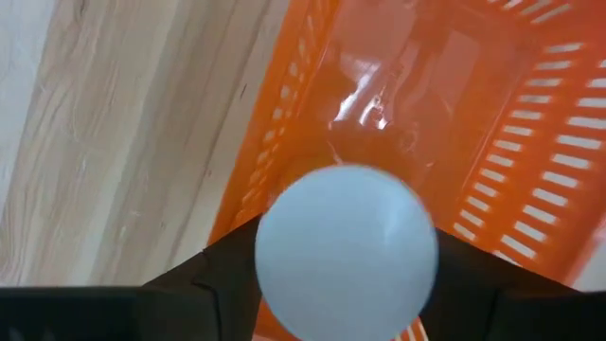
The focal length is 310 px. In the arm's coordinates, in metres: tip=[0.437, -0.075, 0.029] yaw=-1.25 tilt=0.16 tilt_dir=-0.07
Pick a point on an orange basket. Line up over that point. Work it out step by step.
Orange basket: at (442, 91)
Spot straight below the gripper: (334, 224)
Gap right in the picture ≈ 0.052 m
Gap up in the picture ≈ 0.047 m
Picture right, in the arm's axes = (cos(yaw), sin(yaw)) = (cos(-1.25), sin(-1.25)) = (0.315, -0.949)
Picture up, in the arm's axes = (-sin(yaw), cos(yaw)) = (0.949, 0.315)
Move = gap right × picture right + gap up × picture up = 0.052 × (0.315, -0.949) + 0.047 × (0.949, 0.315) = (0.061, -0.035) m
Goal = tip + move = (0.437, -0.075) + (0.061, -0.035) = (0.498, -0.110) m
Length of the move = √(0.061² + (-0.035)²) = 0.070 m
Already lined up (within 0.02 m)? 0.070 ≥ 0.02, so no
